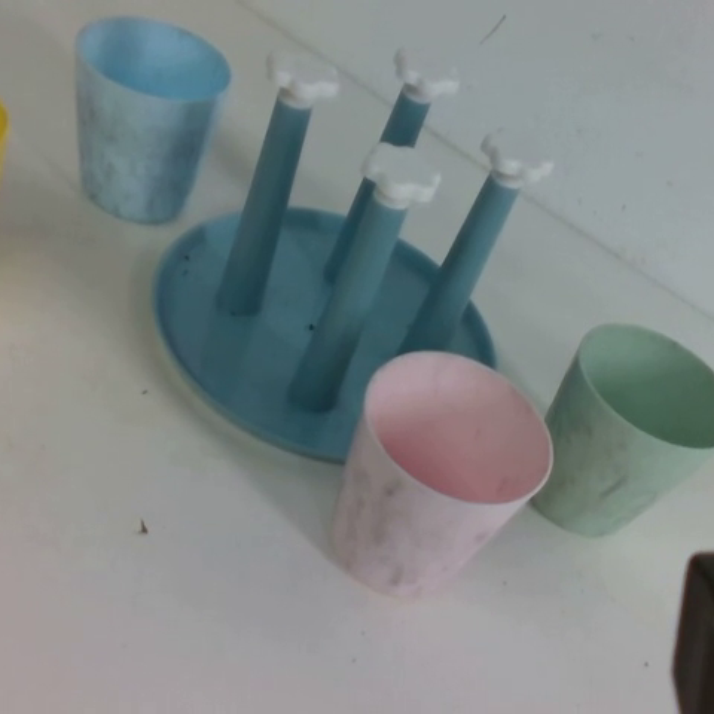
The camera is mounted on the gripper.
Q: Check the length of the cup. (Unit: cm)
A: 10.4 cm.
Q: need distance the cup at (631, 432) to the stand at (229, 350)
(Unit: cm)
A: 19.9 cm.
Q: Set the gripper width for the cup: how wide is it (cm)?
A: 6.9 cm.
